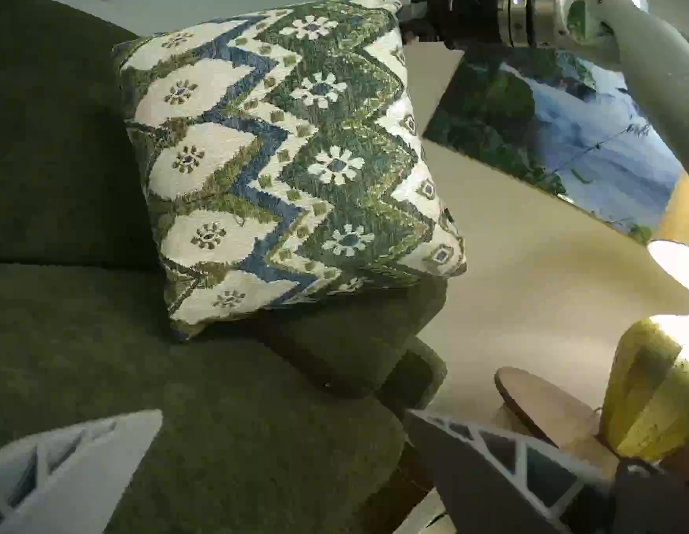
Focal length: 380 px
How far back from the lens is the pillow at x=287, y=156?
About 44.8cm from the camera.

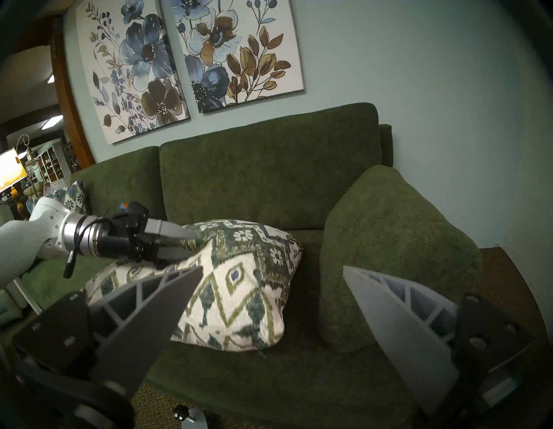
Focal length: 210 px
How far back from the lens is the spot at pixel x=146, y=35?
About 99.0cm from the camera.

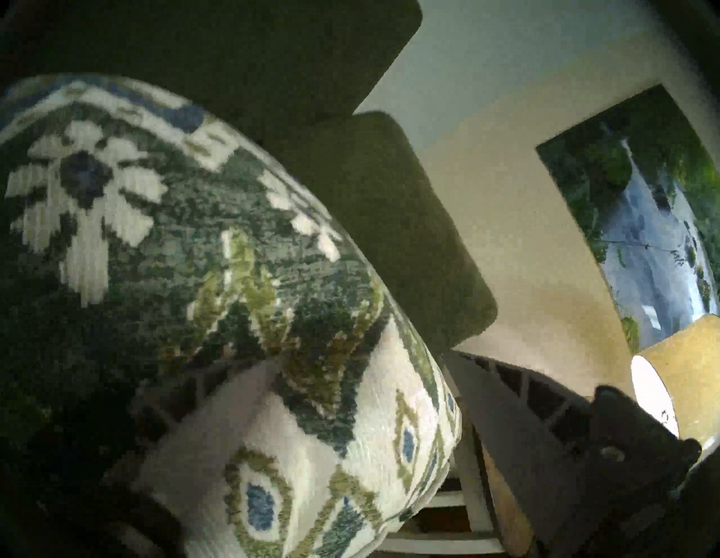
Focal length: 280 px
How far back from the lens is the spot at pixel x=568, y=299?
About 110.8cm from the camera.

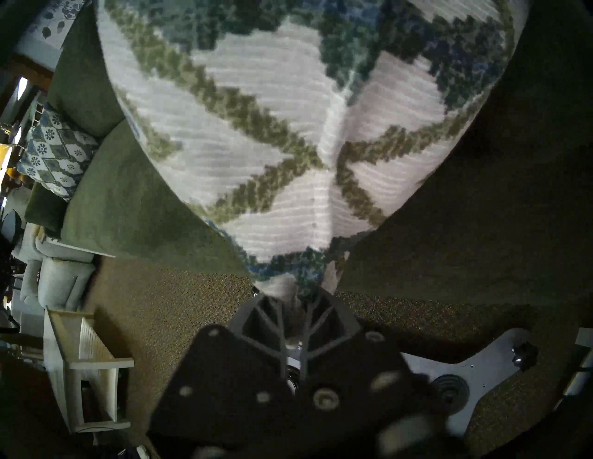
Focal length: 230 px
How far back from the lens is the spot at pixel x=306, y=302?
About 9.8cm from the camera.

